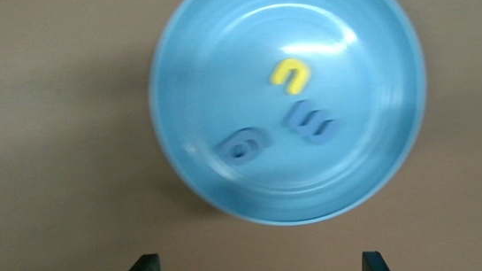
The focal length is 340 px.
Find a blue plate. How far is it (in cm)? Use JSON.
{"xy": [287, 84], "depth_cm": 26.4}
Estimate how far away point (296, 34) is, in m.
0.257
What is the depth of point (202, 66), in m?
0.255
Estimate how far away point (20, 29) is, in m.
0.243
